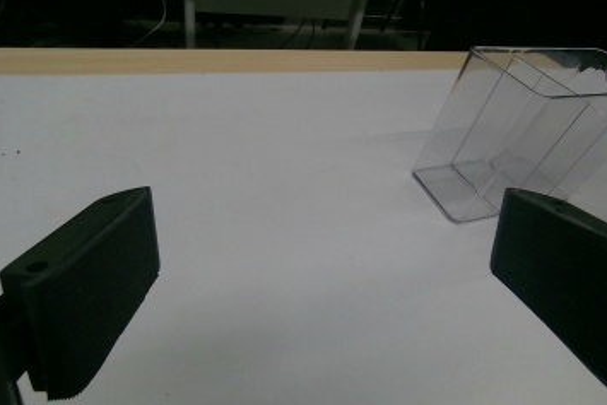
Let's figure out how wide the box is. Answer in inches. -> Roughly 6.4 inches.
